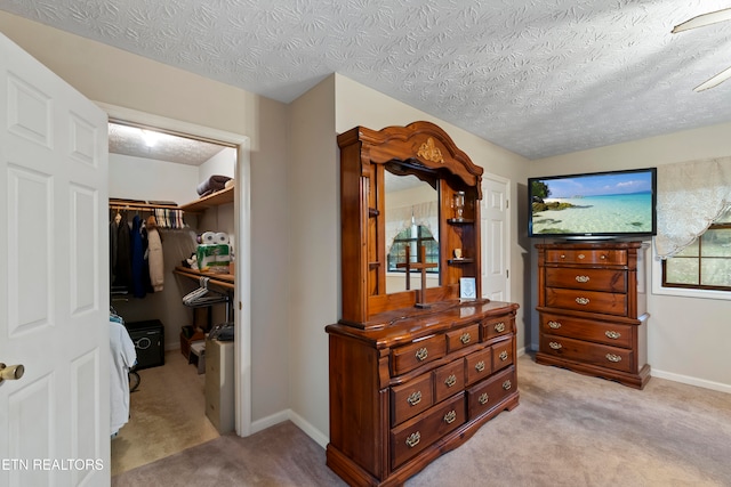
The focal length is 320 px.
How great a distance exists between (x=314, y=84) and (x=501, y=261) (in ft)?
8.78

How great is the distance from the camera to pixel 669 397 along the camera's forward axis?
2789mm

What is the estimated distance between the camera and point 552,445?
6.93 ft

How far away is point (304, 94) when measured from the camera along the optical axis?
90.9 inches

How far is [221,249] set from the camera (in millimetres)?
3479

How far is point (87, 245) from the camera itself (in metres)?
1.55

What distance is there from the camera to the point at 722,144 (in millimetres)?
2922

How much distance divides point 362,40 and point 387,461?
223 centimetres

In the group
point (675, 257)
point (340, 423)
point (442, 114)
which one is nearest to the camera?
point (340, 423)

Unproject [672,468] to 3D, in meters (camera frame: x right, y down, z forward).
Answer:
(1.80, 1.32, 1.90)

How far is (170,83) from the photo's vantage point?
1.97 m

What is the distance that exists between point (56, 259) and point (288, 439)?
5.61 ft

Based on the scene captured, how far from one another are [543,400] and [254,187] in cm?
289

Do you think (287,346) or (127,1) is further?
(287,346)

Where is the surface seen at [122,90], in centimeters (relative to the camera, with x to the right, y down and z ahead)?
(-136, -86, 182)

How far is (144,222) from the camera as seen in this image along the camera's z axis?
150 inches

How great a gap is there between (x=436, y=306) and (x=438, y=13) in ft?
5.94

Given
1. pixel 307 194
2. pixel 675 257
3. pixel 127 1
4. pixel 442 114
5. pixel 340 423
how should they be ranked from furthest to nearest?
pixel 675 257, pixel 442 114, pixel 307 194, pixel 340 423, pixel 127 1

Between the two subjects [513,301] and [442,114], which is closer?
[442,114]

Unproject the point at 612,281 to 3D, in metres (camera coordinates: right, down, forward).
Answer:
(2.40, 0.37, 3.14)

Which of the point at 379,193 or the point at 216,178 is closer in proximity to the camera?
the point at 379,193

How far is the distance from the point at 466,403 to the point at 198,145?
140 inches

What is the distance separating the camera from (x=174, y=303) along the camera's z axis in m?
4.21
